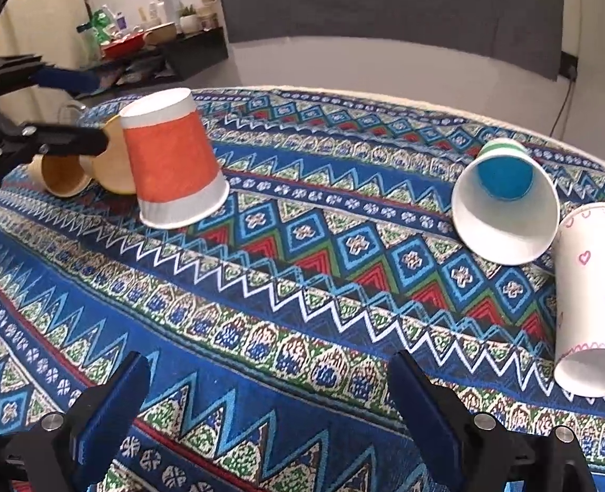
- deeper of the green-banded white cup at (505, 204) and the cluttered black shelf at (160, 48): the cluttered black shelf
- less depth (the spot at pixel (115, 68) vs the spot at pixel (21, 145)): the spot at pixel (21, 145)
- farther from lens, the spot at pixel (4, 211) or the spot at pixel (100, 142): the spot at pixel (4, 211)
